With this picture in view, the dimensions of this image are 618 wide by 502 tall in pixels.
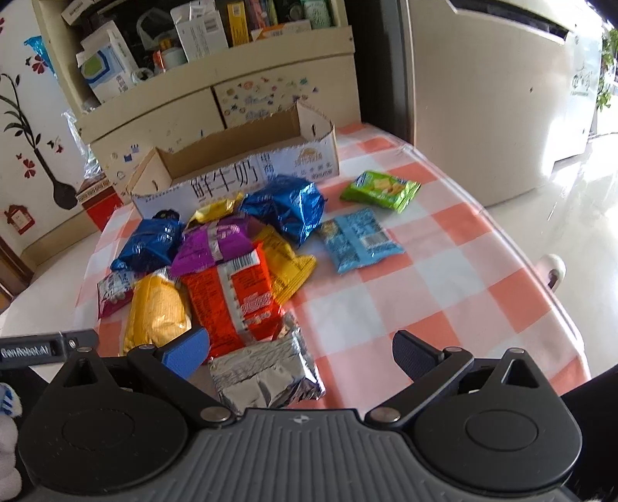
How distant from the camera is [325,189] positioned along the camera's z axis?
1.226 ft

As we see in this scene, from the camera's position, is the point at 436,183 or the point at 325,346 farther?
the point at 436,183

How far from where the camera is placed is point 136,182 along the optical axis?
0.35m

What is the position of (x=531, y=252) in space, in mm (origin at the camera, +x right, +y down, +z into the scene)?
(594, -30, 566)

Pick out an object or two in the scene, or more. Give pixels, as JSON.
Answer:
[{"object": "cardboard box", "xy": [235, 154]}]

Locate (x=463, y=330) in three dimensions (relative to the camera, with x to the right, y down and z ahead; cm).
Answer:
(13.9, 5.7, 21.4)

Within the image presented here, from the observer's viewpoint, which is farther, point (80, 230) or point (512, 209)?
point (80, 230)

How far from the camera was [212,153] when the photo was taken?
494 mm

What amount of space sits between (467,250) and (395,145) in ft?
0.81

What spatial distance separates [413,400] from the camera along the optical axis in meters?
0.06

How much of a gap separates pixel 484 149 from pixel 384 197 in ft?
1.38

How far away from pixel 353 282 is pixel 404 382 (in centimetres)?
10.5

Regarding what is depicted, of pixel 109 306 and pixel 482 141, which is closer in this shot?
pixel 109 306

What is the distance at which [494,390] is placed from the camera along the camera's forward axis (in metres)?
0.06

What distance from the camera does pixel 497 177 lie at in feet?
1.94

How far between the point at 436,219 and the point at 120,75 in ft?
1.85

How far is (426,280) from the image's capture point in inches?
9.94

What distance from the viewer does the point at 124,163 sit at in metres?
0.46
